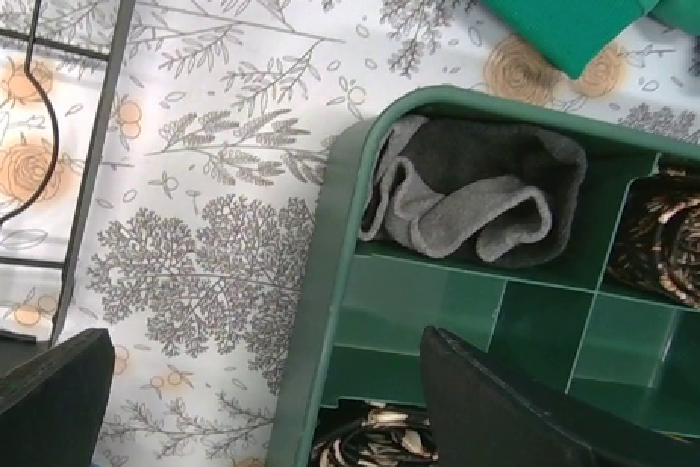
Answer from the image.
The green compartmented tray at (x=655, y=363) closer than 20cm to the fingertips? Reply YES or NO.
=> NO.
